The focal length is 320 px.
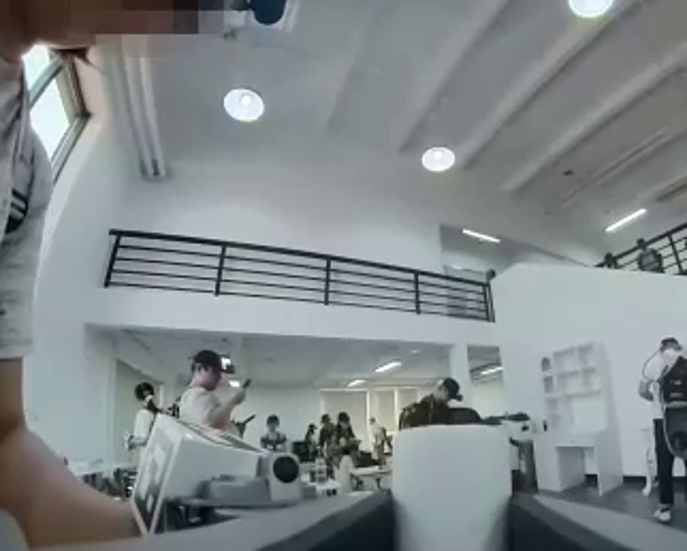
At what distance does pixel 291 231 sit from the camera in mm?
5293

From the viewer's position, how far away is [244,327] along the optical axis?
14.401 feet

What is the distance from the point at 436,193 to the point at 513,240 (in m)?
2.026

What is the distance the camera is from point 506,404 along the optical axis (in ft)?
14.733

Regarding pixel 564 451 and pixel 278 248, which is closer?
pixel 564 451

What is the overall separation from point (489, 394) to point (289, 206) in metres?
5.547

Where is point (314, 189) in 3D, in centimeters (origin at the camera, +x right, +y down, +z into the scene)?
(-51.3, -145.9, 569.9)

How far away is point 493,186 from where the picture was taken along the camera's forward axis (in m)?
6.817

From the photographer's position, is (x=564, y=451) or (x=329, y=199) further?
(x=329, y=199)

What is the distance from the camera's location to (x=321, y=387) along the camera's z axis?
7571 millimetres

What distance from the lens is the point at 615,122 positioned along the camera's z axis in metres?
4.420

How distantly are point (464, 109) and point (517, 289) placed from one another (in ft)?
11.139

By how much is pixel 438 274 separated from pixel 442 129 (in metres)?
2.796

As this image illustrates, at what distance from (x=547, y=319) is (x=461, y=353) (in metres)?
1.555

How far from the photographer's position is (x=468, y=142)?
5.940 metres

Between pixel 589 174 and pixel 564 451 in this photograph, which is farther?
pixel 589 174

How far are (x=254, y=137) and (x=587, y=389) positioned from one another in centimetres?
657.0

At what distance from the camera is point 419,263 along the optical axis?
565.2cm

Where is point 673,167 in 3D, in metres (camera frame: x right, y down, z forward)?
(6.822, -2.854, 4.586)

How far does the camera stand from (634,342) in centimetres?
266.8

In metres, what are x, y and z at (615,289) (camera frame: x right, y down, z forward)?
(3.361, 0.046, 3.083)
